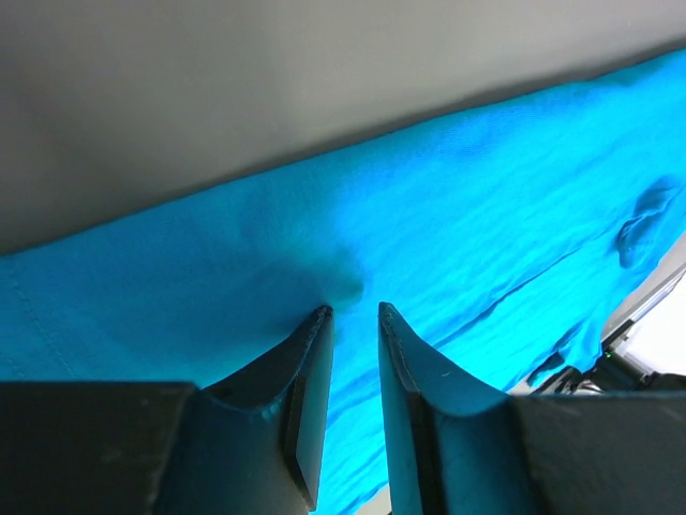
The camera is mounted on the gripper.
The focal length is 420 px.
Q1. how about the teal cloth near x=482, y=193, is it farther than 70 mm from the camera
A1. Yes.

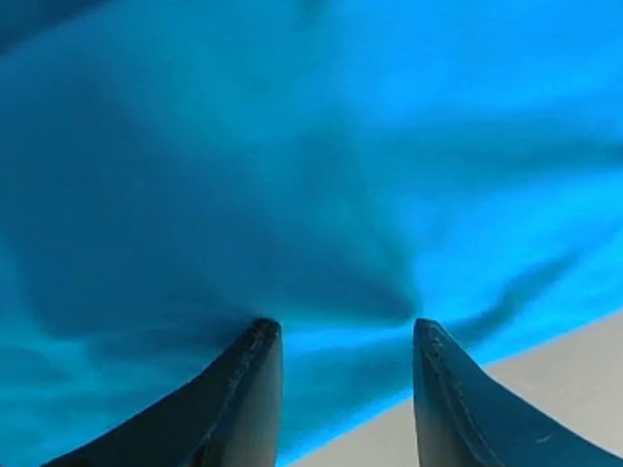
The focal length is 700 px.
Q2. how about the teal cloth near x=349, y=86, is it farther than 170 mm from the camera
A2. No.

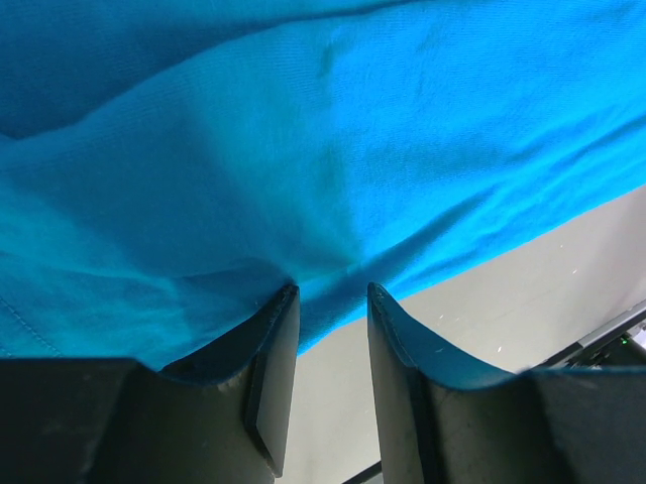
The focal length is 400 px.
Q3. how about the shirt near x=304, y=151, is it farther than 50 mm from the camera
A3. Yes.

